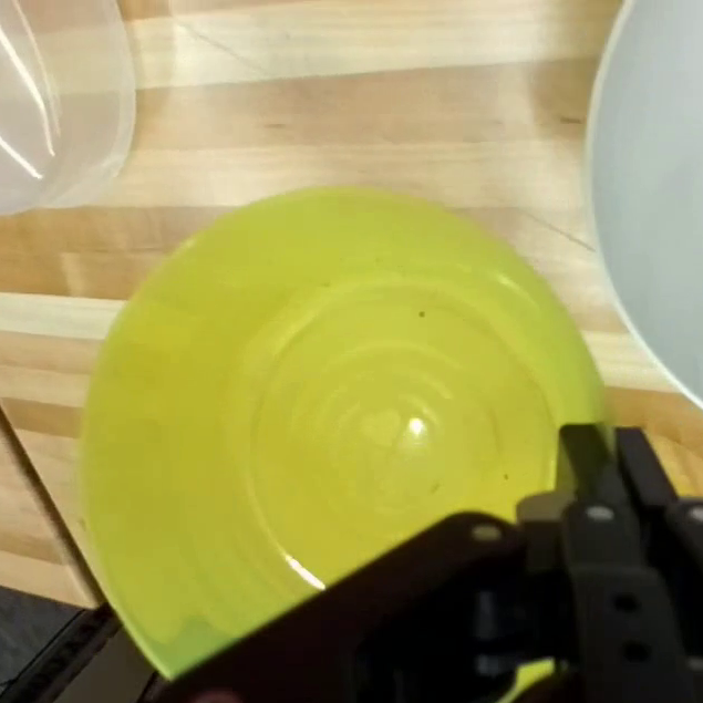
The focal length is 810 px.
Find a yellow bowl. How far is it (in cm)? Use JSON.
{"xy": [342, 383], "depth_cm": 19.7}
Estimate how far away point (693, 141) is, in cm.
23.6
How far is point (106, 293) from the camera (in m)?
0.430
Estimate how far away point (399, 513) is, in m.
0.201
